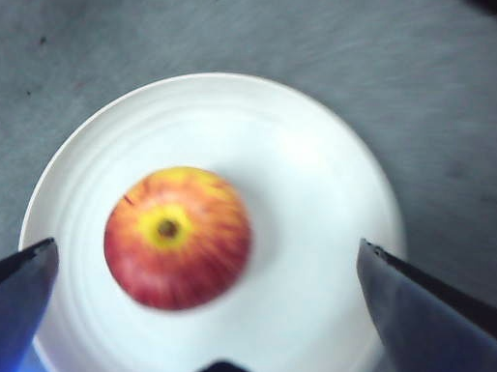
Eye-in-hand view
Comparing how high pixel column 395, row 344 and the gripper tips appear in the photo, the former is lower.
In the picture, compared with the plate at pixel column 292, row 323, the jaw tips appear higher.
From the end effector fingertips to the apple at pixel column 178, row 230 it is 58 mm.
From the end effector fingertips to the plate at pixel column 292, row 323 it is 128 mm.
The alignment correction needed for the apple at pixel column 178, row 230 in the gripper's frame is 17 mm to the left and 22 mm down.
